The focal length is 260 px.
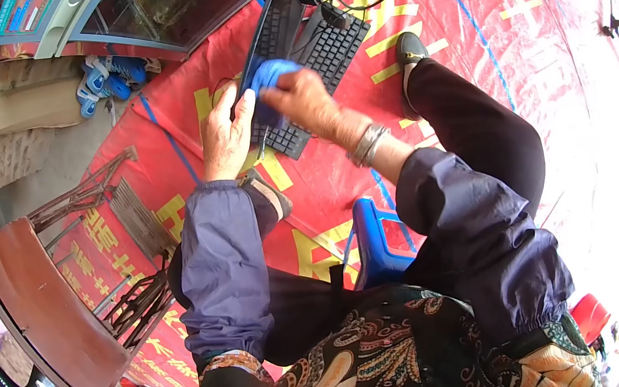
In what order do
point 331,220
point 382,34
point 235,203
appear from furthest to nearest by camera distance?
1. point 331,220
2. point 382,34
3. point 235,203

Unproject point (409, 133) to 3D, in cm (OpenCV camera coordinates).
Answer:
(28.3, -16.6, 67.2)

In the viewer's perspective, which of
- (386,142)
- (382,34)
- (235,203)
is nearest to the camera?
(386,142)

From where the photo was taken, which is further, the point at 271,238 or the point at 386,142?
the point at 271,238

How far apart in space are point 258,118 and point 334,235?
42.6 cm

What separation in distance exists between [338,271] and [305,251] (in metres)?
0.463

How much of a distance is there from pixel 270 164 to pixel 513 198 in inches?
25.66

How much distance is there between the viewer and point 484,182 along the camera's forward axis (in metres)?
0.203

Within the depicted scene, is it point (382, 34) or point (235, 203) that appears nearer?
point (235, 203)

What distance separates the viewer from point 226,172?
0.292 meters

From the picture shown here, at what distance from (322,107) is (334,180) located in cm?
46.7

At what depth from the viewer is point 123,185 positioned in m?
0.788

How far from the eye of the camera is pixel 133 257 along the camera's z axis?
1.043 meters

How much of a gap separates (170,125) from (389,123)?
678 mm

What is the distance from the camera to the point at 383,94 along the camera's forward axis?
2.093ft

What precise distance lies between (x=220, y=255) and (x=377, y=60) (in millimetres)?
617

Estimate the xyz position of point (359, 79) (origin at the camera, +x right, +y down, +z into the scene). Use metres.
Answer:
(0.138, -0.307, 0.638)

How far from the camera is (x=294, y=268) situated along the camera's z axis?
2.821 feet

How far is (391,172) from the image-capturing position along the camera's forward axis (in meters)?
0.269

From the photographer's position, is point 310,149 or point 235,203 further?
point 310,149

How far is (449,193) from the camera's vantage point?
0.211 metres

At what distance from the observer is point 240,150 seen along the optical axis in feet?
0.972

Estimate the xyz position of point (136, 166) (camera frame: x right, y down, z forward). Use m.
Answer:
(-0.669, -0.102, 0.824)
